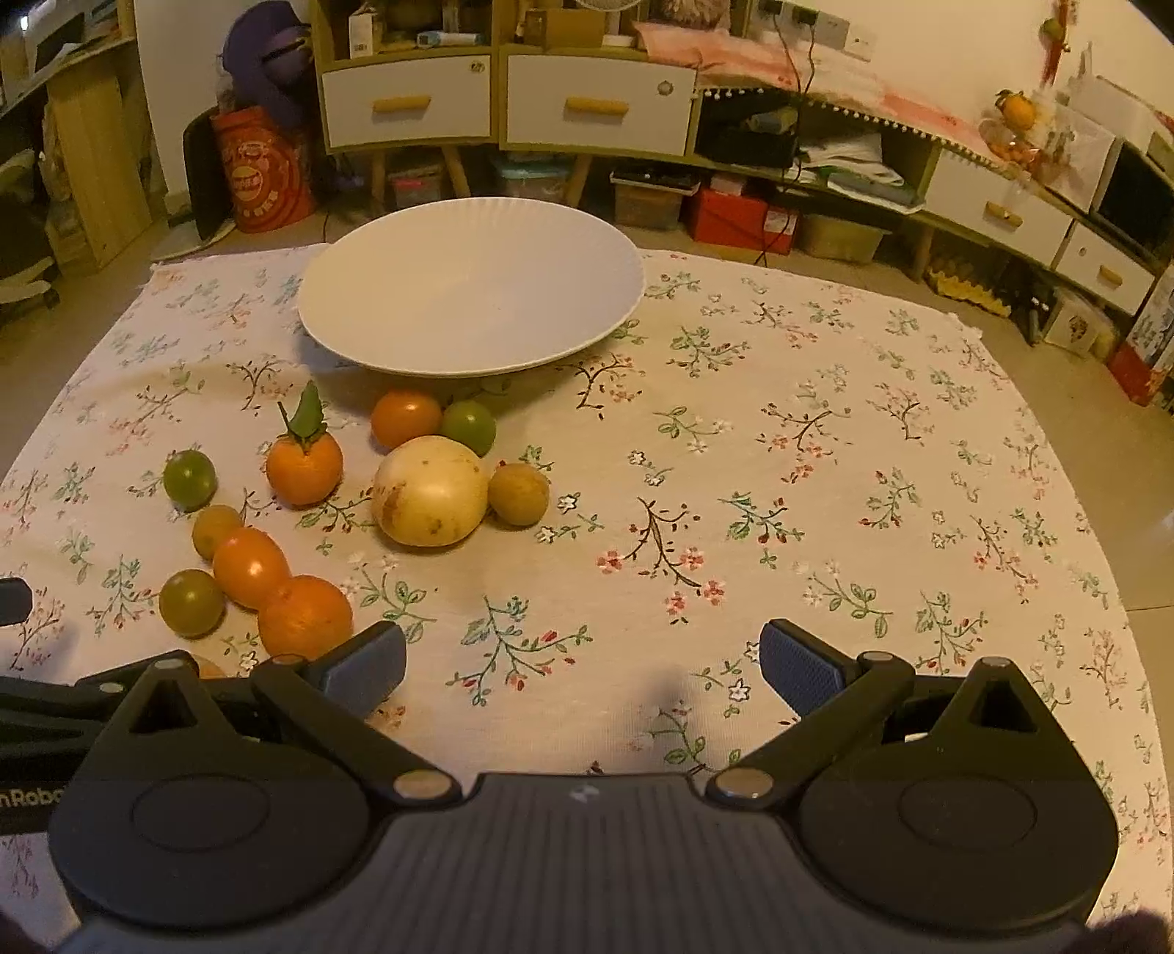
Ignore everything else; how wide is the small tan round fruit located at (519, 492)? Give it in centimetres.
Looks like 2.5 centimetres.
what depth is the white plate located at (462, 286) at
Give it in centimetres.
About 34.6 centimetres.
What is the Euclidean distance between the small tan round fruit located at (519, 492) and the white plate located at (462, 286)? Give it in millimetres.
Around 194 millimetres.
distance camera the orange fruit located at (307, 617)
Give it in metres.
Close to 0.178 metres.
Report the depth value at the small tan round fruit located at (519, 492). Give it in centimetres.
22.5 centimetres from the camera.
